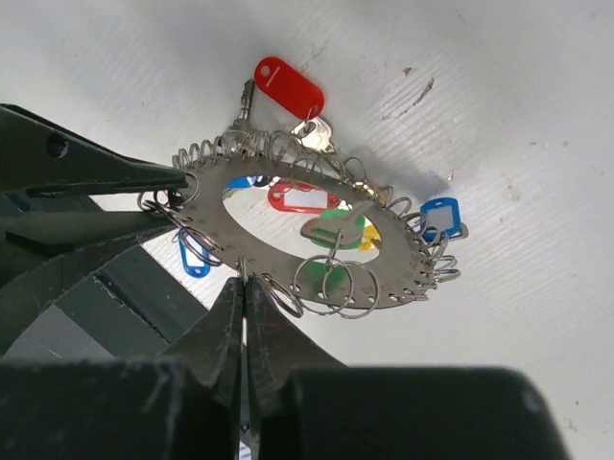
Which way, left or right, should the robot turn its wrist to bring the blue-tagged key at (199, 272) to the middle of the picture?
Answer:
left
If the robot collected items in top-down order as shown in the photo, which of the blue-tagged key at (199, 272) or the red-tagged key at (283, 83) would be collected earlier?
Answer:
the red-tagged key
